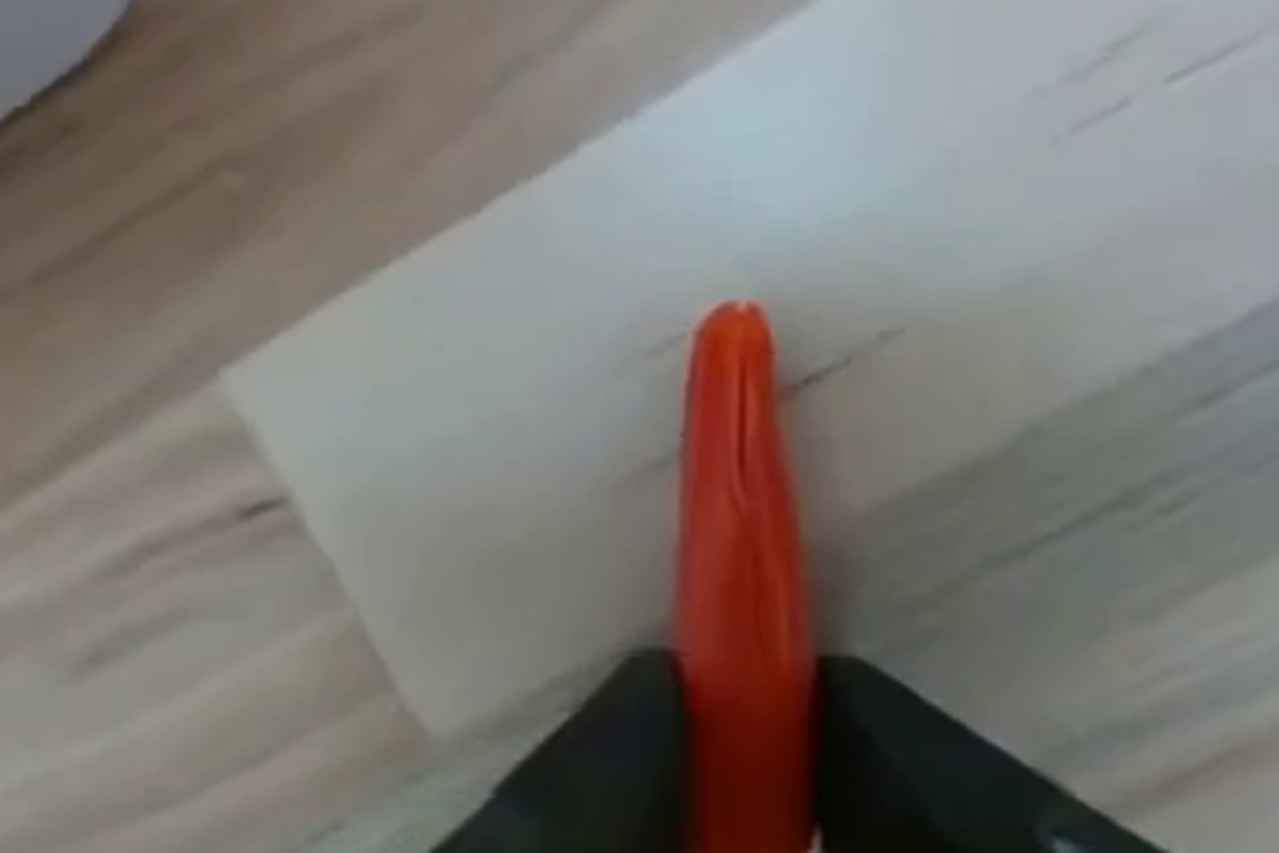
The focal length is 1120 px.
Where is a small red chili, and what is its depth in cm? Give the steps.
Location: (737, 631)
Endpoints: (675, 641), (812, 634)
Span in pixels = sqrt((812 - 675)^2 + (641 - 634)^2) = 137 px
Physical span ≈ 1.2 cm
Distance = focal length * physical span / span in pixels = 1120 * 1.2 / 137 = 9.8 cm
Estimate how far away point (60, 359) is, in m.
0.117
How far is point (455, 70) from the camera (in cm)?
10.7
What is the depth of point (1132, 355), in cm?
10.2
